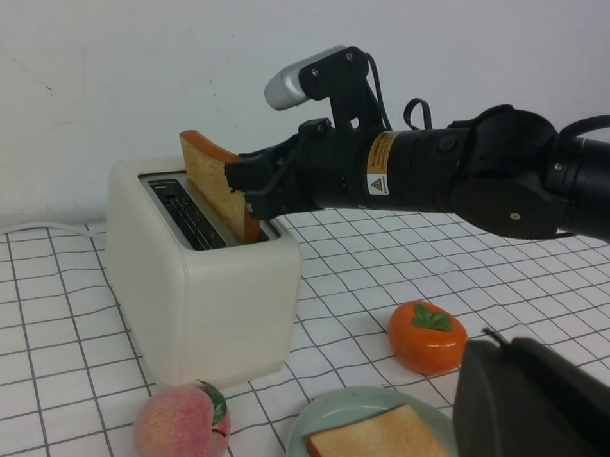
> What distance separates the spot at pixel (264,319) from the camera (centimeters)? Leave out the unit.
50.6
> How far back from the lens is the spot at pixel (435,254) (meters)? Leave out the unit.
0.875
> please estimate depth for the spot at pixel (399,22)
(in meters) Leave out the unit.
0.856
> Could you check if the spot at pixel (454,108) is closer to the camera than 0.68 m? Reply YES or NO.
NO
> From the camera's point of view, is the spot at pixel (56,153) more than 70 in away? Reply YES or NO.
NO
